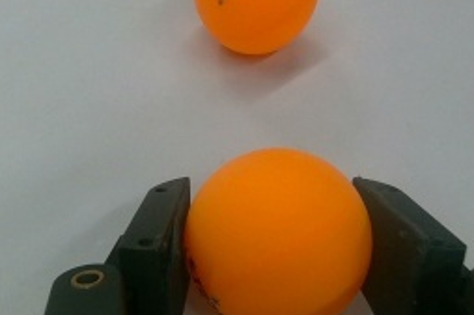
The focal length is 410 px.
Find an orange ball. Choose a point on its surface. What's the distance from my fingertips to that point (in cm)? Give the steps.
Where the fingertips would meet: pixel (265, 214), depth ≈ 11.2 cm
Orange ball: pixel (277, 239), depth ≈ 6.7 cm
Ahead = object depth - fingertip depth = 6.7 - 11.2 = -4.5 cm
Right of the fingertips ≈ -0.2 cm
Down from the fingertips ≈ 0.3 cm
Straight-line distance = sqrt(ahead^2 + right^2 + down^2) = sqrt((-4.5)^2 + (-0.2)^2 + 0.3^2) = 4.5 cm
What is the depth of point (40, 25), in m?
0.15
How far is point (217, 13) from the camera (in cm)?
12.1
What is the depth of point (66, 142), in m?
0.13
